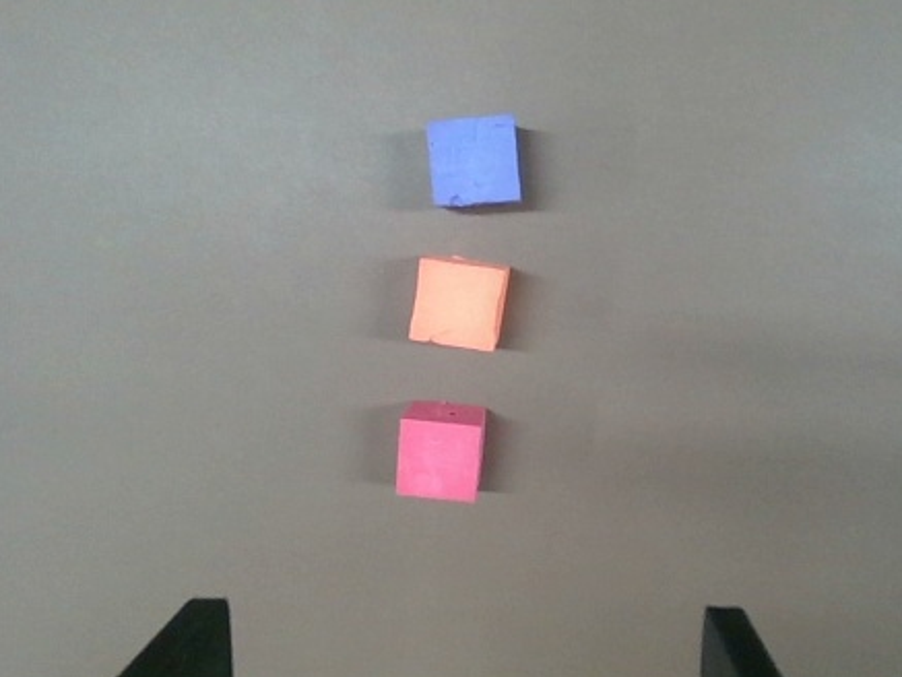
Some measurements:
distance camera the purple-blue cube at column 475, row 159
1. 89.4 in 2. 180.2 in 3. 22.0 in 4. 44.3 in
3
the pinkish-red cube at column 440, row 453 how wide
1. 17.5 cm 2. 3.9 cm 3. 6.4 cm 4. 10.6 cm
3
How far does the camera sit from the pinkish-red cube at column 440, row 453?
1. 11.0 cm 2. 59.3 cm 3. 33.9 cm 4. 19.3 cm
2
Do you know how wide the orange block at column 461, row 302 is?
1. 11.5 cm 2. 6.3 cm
2
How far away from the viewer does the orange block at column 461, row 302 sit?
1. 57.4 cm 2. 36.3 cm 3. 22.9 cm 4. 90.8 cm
1
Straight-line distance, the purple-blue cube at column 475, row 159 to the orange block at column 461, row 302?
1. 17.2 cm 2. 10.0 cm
2
